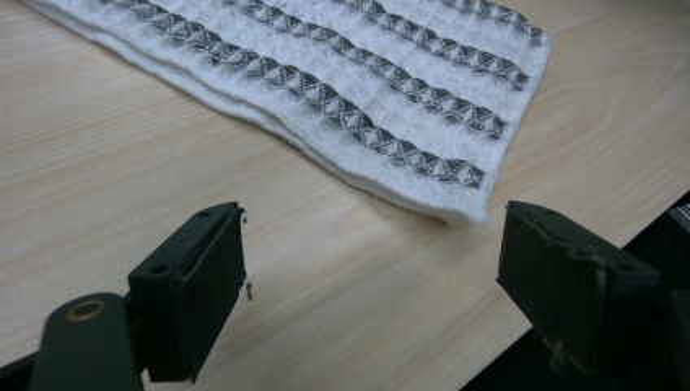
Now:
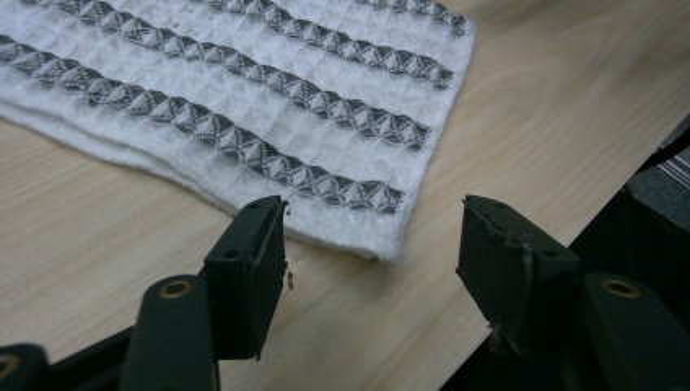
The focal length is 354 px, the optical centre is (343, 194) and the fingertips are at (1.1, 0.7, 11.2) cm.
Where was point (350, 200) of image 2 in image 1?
[437, 173]
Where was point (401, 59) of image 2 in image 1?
[483, 59]
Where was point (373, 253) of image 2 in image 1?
[464, 216]
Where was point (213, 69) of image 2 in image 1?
[319, 46]
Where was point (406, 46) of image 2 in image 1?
[488, 48]
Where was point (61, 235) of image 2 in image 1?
[183, 169]
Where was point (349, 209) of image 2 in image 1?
[436, 180]
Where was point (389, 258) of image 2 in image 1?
[478, 222]
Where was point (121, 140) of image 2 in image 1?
[238, 96]
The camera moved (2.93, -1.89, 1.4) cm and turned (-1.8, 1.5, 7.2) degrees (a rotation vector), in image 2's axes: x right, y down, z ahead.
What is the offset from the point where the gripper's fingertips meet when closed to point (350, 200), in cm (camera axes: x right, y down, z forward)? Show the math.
Same point in image 1: (437, 173)
Lens distortion: small
With the camera's turn undone = (437, 173) rotated by (1.8, -1.5, -7.2) degrees = (423, 151)
Shift in x = 423 − 350 = 73 px
Pixels from centre = 423 − 343 = 80 px
Depth = (focal length × move right − pixels from centre × move ahead) / shift = (354 × 2.93 − 80 × 1.4) / 73 = (1037.22 − 112) / 73 = 925.22 / 73 = 12.7 cm
Right of the camera = (x − centre x) × depth / focal length = (350 − 343) × 12.7 / 354 = 0.3 cm
Down from the camera = (y − centre y) × depth / focal length = (200 − 194) × 12.7 / 354 = 0.2 cm
Offset = (right, down, depth) − fingertips = (0.3, 0.2, 12.7) − (1.1, 0.7, 11.2) = (-0.8, -0.5, 1.5) cm
Would closing now pinch that exact spot? no
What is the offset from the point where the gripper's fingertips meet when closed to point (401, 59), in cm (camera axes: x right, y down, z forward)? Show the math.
Same point in image 1: (483, 59)
Lens distortion: small
With the camera's turn undone = (483, 59) rotated by (1.8, -1.5, -7.2) degrees = (455, 31)
Shift in x = 455 − 401 = 54 px
Pixels from centre = 455 − 343 = 112 px
Depth = (focal length × move right − pixels from centre × move ahead) / shift = (354 × 2.93 − 112 × 1.4) / 54 = (1037.22 − 156.8) / 54 = 880.42 / 54 = 16.3 cm
Right of the camera = (x − centre x) × depth / focal length = (401 − 343) × 16.3 / 354 = 2.7 cm
Down from the camera = (y − centre y) × depth / focal length = (59 − 194) × 16.3 / 354 = -6.2 cm
Offset = (right, down, depth) − fingertips = (2.7, -6.2, 16.3) − (1.1, 0.7, 11.2) = (1.6, -6.9, 5.1) cm
Would closing now pinch that exact spot? no
